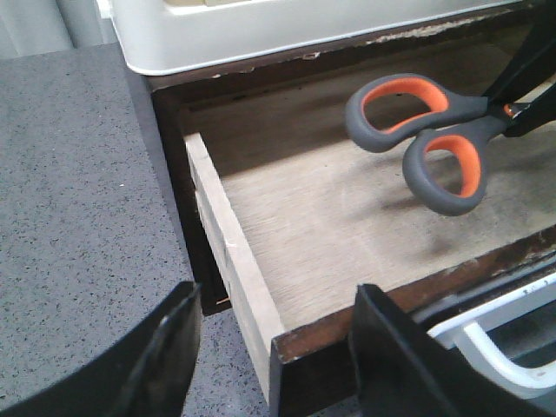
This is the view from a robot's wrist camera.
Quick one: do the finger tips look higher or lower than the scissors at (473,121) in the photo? Lower.
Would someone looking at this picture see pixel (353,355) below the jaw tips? Yes.
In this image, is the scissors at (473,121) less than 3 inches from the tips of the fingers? No.
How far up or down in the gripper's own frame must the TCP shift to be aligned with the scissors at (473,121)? Up by 1.1 inches.
